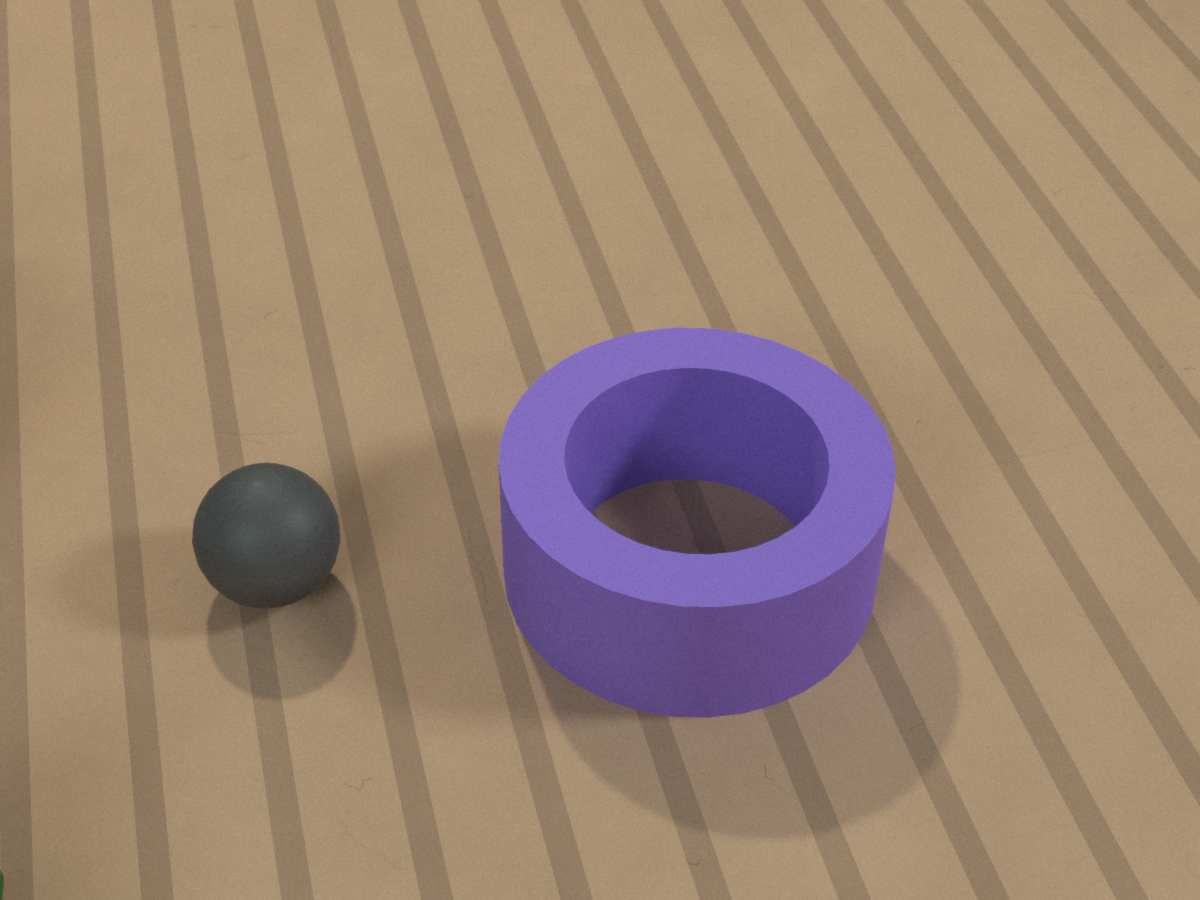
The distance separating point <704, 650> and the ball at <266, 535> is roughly 12.7cm.
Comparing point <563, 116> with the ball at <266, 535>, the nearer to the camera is the ball at <266, 535>.
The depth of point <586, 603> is 47.4cm.
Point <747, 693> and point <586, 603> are 5.4cm apart.
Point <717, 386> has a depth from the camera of 53.2cm.
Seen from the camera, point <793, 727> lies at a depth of 49.2cm.
